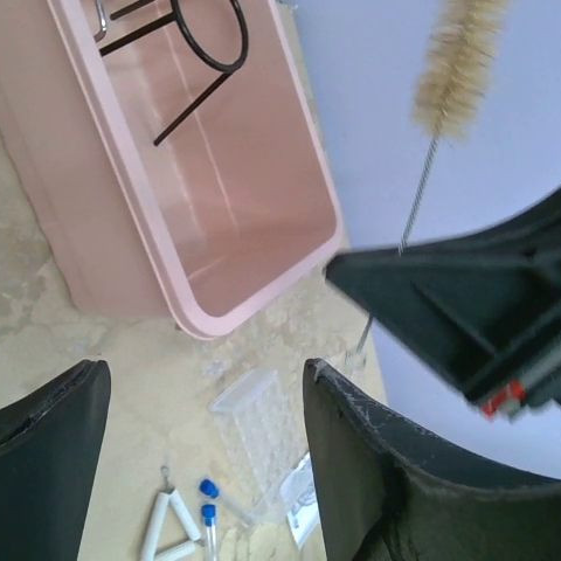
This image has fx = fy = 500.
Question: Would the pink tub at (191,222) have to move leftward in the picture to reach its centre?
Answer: no

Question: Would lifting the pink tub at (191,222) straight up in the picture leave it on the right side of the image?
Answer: no

